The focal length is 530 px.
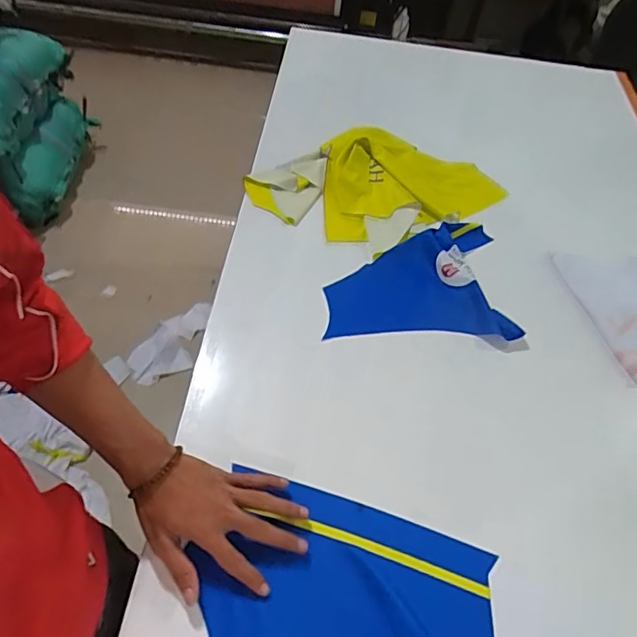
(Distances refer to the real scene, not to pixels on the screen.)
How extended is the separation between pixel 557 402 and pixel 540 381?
37mm

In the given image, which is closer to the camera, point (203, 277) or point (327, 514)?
point (327, 514)

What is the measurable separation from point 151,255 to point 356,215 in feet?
4.26

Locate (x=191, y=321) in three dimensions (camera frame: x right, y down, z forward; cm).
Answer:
(-41.5, 0.7, 177.1)

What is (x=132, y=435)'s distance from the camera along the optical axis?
0.52 meters

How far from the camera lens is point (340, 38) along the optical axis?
1.27 m

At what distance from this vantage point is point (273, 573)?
0.55 m

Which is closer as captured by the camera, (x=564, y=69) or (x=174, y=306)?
(x=564, y=69)

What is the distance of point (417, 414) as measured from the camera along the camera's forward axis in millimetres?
779

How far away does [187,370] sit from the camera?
1580mm

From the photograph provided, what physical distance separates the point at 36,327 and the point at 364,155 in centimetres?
60.3

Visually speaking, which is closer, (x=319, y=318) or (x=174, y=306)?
(x=319, y=318)

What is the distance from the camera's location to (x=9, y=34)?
6.194 ft

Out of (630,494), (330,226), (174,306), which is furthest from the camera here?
(174,306)

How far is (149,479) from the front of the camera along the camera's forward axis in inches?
20.75

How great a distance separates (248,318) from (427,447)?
32.0 cm

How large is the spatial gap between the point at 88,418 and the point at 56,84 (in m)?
1.91

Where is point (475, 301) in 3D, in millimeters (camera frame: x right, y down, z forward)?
(221, -25, 746)

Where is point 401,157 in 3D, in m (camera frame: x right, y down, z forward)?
(0.145, -0.282, 0.916)

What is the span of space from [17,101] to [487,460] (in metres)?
1.94

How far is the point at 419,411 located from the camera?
2.553ft

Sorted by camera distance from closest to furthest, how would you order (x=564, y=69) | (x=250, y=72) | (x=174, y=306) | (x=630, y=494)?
1. (x=630, y=494)
2. (x=564, y=69)
3. (x=174, y=306)
4. (x=250, y=72)

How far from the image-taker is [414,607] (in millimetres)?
539
